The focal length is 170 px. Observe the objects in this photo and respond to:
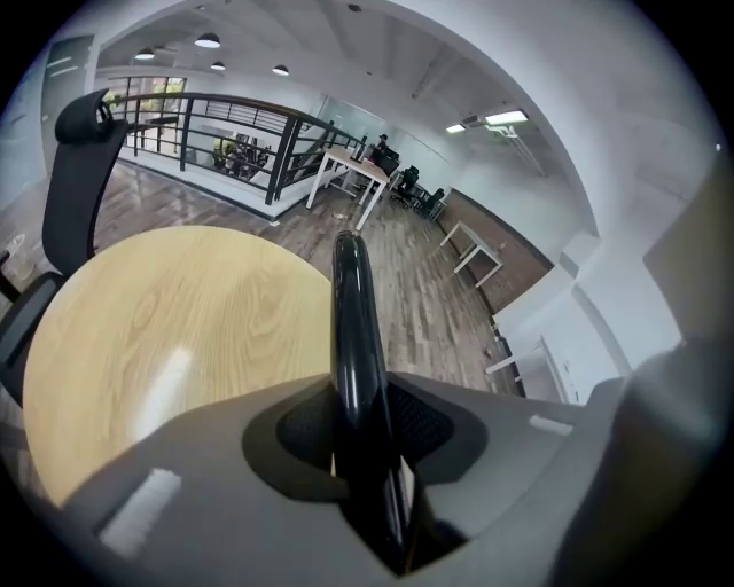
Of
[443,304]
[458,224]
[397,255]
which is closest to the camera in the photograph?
[443,304]

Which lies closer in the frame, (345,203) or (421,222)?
(345,203)

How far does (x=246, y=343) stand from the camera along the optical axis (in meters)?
0.207

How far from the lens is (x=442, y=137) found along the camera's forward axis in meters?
4.074

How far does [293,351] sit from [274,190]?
1788mm

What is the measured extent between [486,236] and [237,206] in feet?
15.321

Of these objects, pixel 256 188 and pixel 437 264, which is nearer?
pixel 256 188

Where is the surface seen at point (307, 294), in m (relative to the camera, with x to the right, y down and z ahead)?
(-0.102, 0.006, 0.314)

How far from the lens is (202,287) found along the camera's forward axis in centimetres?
21.5

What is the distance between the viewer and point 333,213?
220.9 centimetres

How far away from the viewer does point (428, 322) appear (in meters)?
1.691

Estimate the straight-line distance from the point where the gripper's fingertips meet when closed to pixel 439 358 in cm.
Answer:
160.1

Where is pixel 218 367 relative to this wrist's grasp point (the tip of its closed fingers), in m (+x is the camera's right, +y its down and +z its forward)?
(-0.189, 0.043, 0.059)

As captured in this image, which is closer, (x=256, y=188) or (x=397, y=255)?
(x=256, y=188)

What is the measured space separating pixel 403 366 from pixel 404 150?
6215 millimetres

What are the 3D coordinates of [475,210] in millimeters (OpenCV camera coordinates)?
(3119, -2232, 4052)

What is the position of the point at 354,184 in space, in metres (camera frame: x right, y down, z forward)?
(-0.189, -2.573, 3.776)

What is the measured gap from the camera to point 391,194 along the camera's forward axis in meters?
4.995

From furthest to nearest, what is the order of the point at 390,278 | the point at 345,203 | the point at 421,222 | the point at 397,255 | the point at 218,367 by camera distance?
the point at 421,222, the point at 345,203, the point at 397,255, the point at 390,278, the point at 218,367

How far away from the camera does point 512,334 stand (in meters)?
2.154

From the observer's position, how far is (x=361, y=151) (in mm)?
1643

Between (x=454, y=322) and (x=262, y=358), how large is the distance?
2185mm

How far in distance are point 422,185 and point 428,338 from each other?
568.8cm

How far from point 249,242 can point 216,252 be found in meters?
0.072

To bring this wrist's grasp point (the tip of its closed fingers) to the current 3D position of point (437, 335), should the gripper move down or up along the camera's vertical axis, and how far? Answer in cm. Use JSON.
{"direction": "down", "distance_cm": 39.9}

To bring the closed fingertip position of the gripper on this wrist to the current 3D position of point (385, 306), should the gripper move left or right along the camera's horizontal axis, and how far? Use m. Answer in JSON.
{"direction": "right", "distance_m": 0.197}

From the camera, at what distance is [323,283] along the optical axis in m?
0.347
